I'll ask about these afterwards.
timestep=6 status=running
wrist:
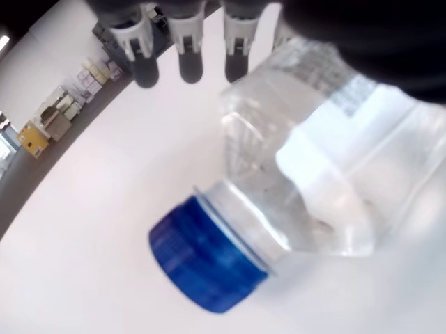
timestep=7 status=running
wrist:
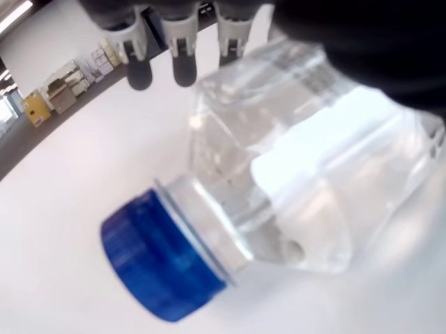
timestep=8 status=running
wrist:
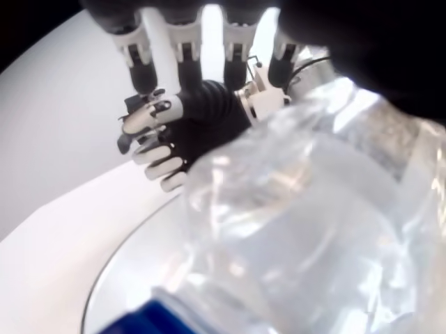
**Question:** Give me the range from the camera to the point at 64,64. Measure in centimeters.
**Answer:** The depth of the point at 64,64 is 276 centimeters.

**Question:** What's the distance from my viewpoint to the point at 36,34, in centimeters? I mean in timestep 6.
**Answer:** The photo places the point at 36,34 at a depth of 476 centimeters.

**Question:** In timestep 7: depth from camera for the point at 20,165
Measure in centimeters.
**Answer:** As far as I can tell, the point at 20,165 is 38 centimeters from the camera.

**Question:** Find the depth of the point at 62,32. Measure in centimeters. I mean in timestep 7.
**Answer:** The estimated depth of the point at 62,32 from the camera is 509 centimeters.

